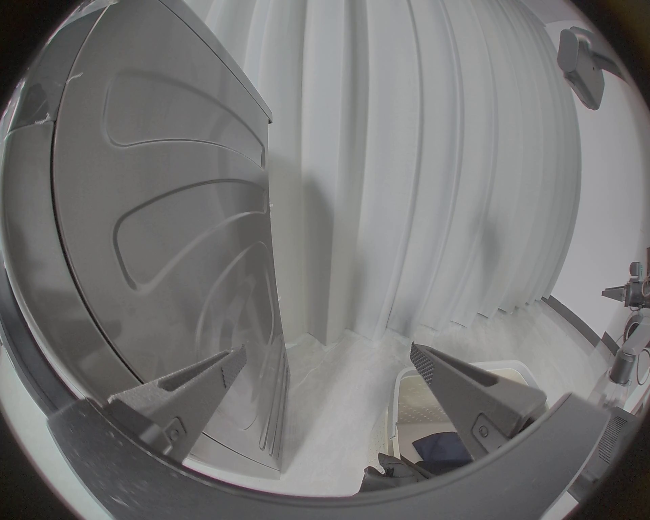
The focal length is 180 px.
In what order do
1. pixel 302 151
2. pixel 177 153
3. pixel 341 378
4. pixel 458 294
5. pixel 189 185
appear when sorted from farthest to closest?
pixel 458 294 > pixel 341 378 > pixel 302 151 > pixel 189 185 > pixel 177 153

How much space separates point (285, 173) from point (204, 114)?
0.399 meters

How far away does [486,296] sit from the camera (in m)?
0.804

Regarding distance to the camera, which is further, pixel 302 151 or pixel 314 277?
pixel 314 277

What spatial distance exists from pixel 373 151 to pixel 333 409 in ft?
2.868

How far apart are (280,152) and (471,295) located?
1.054m

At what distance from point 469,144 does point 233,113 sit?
79.3cm

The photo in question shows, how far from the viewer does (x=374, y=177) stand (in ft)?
1.772

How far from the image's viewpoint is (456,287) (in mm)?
685

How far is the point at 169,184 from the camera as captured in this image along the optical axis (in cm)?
8.9

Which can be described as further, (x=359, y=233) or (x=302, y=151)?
(x=359, y=233)

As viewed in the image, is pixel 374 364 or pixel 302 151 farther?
pixel 374 364

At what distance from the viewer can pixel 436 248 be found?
58.5 centimetres

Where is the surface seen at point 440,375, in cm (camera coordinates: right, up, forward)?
(5.7, -5.7, 6.7)

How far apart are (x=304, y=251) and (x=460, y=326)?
968 millimetres

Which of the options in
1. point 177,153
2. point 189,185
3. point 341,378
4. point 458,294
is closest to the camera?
point 177,153

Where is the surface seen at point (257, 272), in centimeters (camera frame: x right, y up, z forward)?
(-11.3, -2.1, 28.5)

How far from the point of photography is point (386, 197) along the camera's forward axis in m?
0.538

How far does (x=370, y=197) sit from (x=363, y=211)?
0.181 ft

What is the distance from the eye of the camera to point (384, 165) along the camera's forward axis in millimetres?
508

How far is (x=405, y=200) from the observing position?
19.93 inches

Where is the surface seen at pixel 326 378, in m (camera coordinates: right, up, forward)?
(0.007, -0.458, 0.604)

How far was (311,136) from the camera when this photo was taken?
1.525 ft
